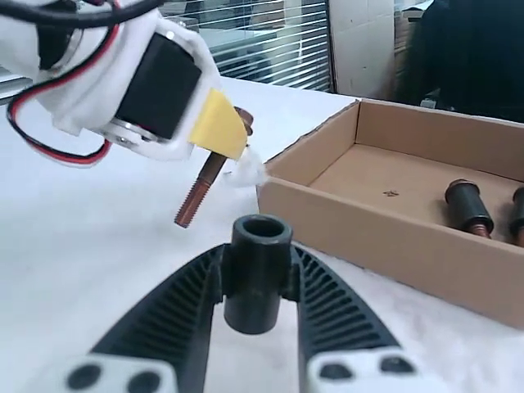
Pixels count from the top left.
Jaw opening for the black cylindrical sleeve?
0.020 m.
Along its longest axis, how long is the black cylindrical sleeve?
0.040 m.
How far is the held bolt from where the picture was taken?
0.190 m.
If you stretched a string from the black cylindrical sleeve near (255, 290) straight to the held bolt near (205, 184), how long would it be?
0.086 m.
